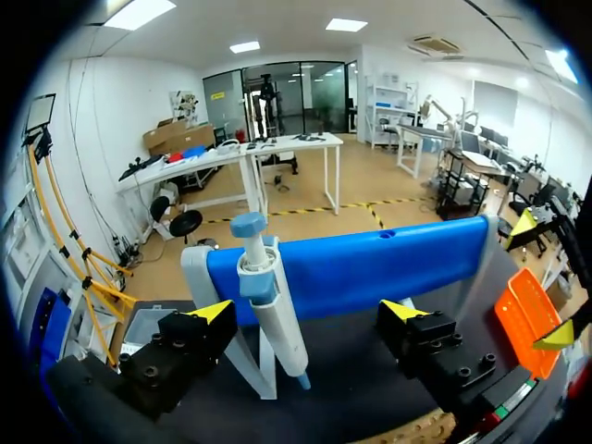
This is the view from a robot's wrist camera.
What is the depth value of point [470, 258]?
0.5ft
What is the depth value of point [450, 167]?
5.0ft
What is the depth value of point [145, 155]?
6.7ft
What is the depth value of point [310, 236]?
5.7ft
